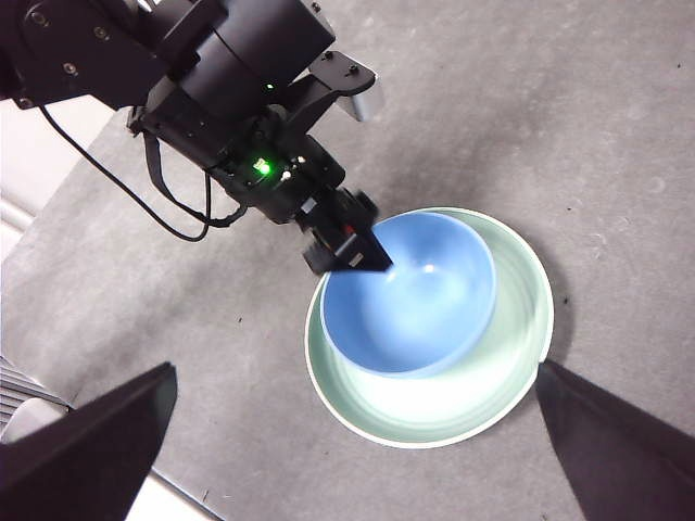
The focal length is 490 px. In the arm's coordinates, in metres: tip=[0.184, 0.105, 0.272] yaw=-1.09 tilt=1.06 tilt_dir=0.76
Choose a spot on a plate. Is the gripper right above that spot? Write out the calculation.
Plate: at (509, 347)
Going straight down, the gripper lands at: (535, 518)
Error right in the image ≈ 0.007 m, after correcting for the viewing angle (in raw pixels, the point is left of the landing spot)
Error up in the image ≈ 0.110 m
Image right, in the arm's axes = (cos(yaw), sin(yaw)) = (cos(-1.09), sin(-1.09)) = (0.462, -0.887)
Image up, in the arm's axes = (-sin(yaw), cos(yaw)) = (0.887, 0.462)
Move = error right · image right + error up · image up = 0.007 · (0.462, -0.887) + 0.110 · (0.887, 0.462) = (0.101, 0.045) m
Target = tip + move = (0.184, 0.105) + (0.101, 0.045) = (0.285, 0.150) m
Distance to move = √(0.101² + 0.045²) = 0.111 m
Lined up (within 0.02 m)? 0.111 ≥ 0.02, so no
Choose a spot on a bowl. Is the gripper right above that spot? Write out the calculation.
Bowl: at (418, 292)
Going straight down, the gripper lands at: (535, 518)
Error right in the image ≈ -0.056 m
Error up in the image ≈ 0.169 m
Image right, in the arm's axes = (cos(yaw), sin(yaw)) = (cos(-1.09), sin(-1.09)) = (0.462, -0.887)
Image up, in the arm's axes = (-sin(yaw), cos(yaw)) = (0.887, 0.462)
Move = error right · image right + error up · image up = -0.056 · (0.462, -0.887) + 0.169 · (0.887, 0.462) = (0.124, 0.128) m
Target = tip + move = (0.184, 0.105) + (0.124, 0.128) = (0.308, 0.233) m
Distance to move = √(0.124² + 0.128²) = 0.178 m
Lined up (within 0.02 m)? 0.178 ≥ 0.02, so no
